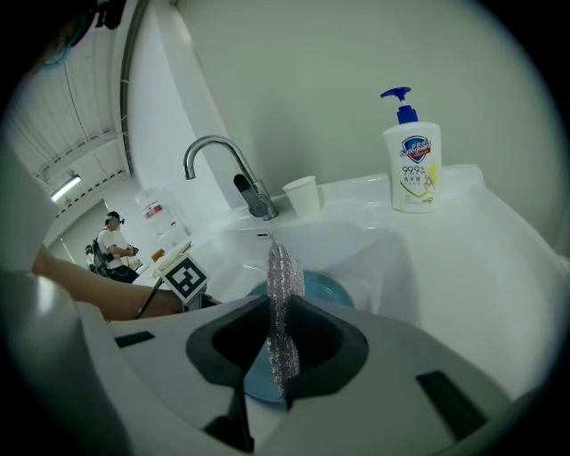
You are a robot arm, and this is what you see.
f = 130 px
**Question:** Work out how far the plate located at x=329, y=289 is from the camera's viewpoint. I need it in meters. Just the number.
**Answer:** 0.233

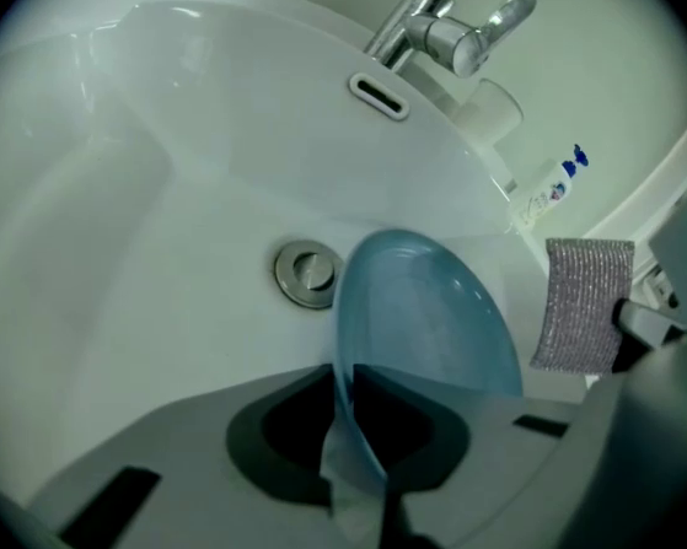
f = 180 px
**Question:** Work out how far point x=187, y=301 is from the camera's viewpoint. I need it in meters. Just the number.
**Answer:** 0.095

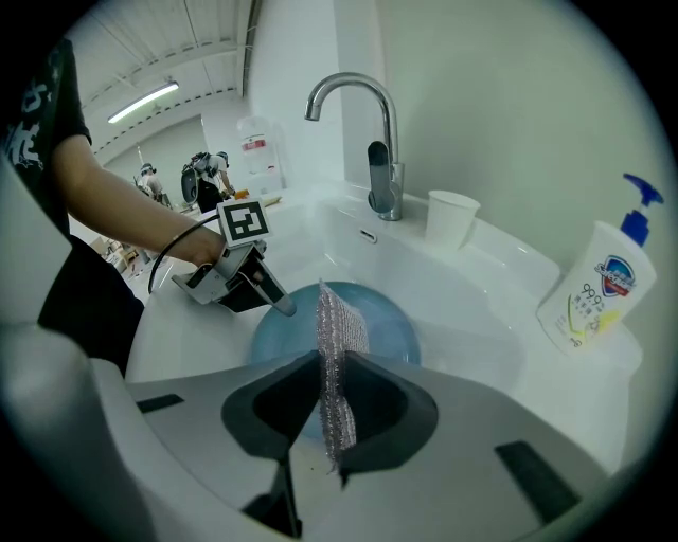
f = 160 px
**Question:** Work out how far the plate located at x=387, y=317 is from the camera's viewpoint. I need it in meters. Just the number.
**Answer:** 0.267

